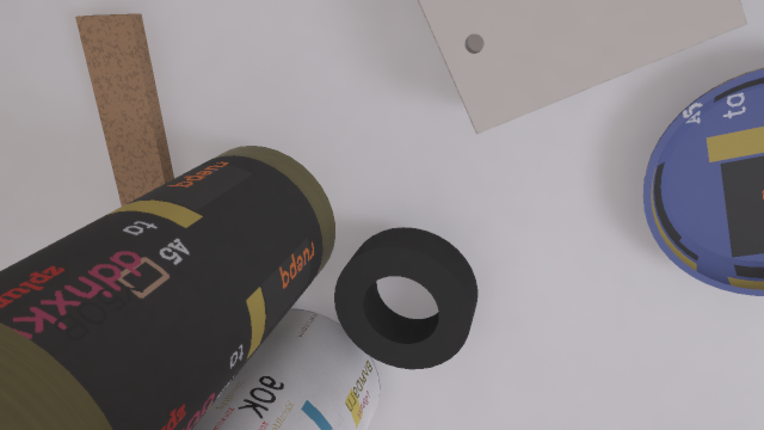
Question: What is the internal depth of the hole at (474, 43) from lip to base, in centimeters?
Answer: 0.6

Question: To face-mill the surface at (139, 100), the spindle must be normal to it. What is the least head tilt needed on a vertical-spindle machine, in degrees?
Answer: 0

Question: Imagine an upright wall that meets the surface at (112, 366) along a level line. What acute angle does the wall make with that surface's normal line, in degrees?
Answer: 90

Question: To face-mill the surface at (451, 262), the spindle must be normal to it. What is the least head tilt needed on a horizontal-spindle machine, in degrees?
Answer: 0

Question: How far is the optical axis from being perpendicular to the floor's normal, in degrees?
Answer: 61

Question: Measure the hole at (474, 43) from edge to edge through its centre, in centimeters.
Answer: 0.6

